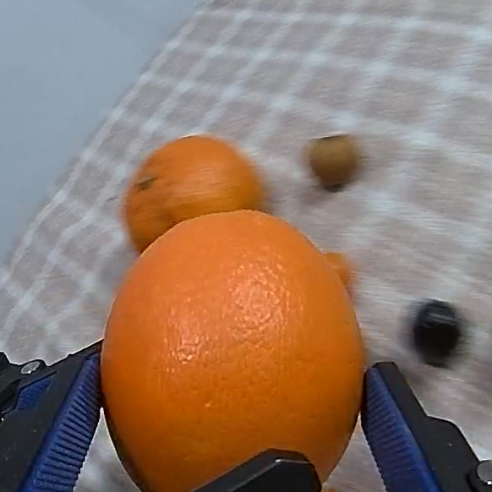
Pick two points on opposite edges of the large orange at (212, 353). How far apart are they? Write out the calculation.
Real span ≈ 5.6 cm
Endpoints: (101, 369), (359, 333)
Span in the image = √((359 − 101)² + (369 − 333)²) = 260 px
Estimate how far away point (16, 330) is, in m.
0.333
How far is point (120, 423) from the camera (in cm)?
10.4
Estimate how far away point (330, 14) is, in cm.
32.3
